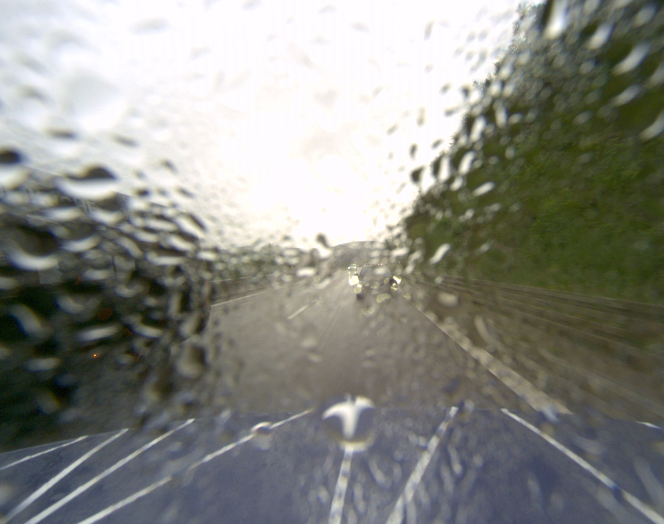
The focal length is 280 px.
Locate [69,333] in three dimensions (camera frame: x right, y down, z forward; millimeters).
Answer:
(-2561, 708, 3065)

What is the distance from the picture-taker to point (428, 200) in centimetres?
4595

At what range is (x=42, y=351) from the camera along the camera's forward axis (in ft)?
9.36

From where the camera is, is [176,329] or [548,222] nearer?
[176,329]

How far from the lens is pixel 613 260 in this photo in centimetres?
634

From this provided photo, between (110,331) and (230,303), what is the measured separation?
10379 mm

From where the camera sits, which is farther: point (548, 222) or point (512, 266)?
point (512, 266)

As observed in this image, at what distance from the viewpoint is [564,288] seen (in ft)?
22.9

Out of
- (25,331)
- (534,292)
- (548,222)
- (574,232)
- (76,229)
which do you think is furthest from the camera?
(548,222)

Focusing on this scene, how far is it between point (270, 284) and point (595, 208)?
65.4 ft

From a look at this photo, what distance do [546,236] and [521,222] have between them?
230 cm

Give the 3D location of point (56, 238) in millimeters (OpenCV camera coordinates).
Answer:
(-2760, -234, 3173)

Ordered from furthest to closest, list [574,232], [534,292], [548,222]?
1. [548,222]
2. [574,232]
3. [534,292]

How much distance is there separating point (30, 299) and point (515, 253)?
1429 centimetres

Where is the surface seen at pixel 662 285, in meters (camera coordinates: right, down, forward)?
(7.01, 0.50, 5.24)

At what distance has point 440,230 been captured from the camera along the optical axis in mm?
22552

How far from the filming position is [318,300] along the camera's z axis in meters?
13.0

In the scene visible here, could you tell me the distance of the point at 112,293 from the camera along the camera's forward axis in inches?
145

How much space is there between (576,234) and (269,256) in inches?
1507

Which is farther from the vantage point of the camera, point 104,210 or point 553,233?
point 553,233

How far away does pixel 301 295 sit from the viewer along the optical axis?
15.3 metres

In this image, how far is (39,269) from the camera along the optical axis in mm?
2971

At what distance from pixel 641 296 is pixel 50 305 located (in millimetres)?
10236
